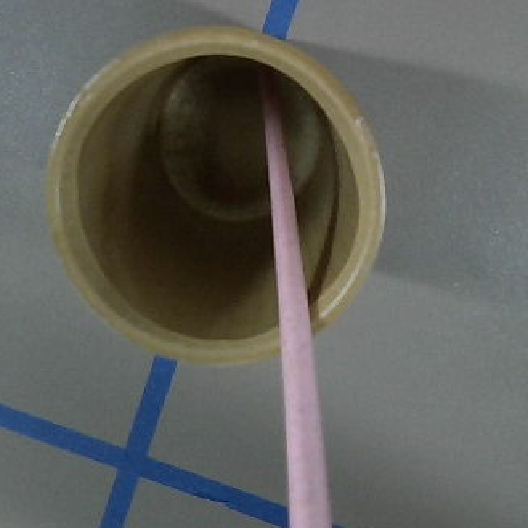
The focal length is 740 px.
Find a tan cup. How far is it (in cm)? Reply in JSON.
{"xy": [158, 119], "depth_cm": 27.2}
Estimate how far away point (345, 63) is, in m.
0.295
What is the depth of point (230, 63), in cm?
27.9
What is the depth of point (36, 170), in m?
0.311
